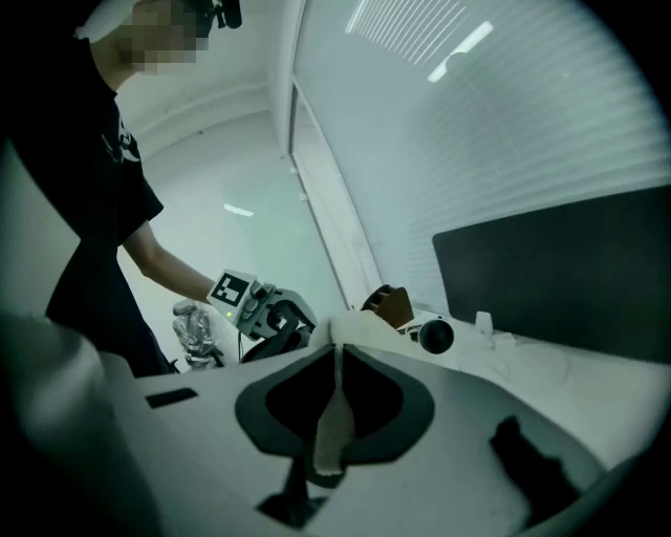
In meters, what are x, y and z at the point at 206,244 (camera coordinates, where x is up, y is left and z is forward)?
(0.247, 1.467, 1.458)

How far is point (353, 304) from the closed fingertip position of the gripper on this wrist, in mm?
1709

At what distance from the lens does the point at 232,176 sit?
150.1 centimetres

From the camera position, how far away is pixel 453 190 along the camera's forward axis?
29.9 cm

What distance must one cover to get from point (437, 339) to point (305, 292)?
1.510 m

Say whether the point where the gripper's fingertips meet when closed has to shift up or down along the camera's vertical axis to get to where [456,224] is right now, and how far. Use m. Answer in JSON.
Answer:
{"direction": "up", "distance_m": 0.156}

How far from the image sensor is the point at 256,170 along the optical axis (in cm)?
154.7

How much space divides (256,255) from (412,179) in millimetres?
1595

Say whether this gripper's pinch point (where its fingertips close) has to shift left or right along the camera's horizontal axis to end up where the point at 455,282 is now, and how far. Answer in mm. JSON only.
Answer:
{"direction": "right", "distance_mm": 297}

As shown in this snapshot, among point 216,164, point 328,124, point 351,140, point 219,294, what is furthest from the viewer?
point 216,164

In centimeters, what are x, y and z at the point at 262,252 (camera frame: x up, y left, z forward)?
(15.6, 79.0, 157.4)

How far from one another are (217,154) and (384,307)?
248.5 centimetres

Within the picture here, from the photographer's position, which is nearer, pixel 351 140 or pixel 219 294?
pixel 219 294

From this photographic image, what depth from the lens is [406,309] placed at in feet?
1.576

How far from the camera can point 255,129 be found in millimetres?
1544

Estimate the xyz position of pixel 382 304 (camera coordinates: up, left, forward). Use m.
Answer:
(-0.115, -0.137, 0.464)

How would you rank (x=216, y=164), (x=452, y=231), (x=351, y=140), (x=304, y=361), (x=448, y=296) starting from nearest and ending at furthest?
(x=304, y=361) → (x=452, y=231) → (x=448, y=296) → (x=351, y=140) → (x=216, y=164)

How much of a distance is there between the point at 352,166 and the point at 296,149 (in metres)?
1.357

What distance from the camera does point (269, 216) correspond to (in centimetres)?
157.4

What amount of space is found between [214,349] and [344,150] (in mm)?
2094

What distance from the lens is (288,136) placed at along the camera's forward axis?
51.98 inches

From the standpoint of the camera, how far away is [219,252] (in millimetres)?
1490

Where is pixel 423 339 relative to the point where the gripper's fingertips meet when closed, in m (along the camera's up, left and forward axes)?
(-0.083, -0.168, 0.154)

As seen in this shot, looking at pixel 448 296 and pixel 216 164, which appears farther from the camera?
pixel 216 164

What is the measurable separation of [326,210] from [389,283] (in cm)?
124.8

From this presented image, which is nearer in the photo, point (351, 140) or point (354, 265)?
point (351, 140)

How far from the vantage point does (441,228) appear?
371mm
